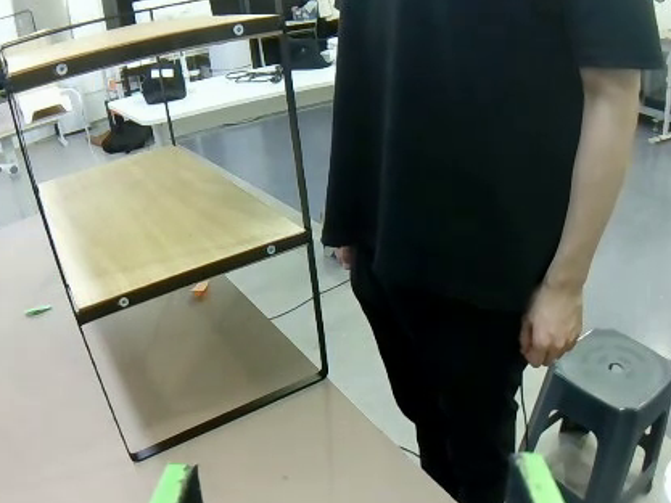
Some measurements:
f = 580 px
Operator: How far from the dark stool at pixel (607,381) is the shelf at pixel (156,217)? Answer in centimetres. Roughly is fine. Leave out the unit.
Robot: 98
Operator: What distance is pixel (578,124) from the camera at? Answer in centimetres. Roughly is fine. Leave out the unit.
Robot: 55
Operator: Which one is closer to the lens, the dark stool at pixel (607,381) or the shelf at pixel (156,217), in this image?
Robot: shelf
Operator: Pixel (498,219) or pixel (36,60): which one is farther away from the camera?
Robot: pixel (498,219)
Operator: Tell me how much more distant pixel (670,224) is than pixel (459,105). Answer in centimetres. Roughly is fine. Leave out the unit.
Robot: 192
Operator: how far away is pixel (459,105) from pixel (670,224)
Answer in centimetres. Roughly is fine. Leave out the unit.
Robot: 243
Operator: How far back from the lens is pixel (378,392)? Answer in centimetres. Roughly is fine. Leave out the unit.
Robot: 171
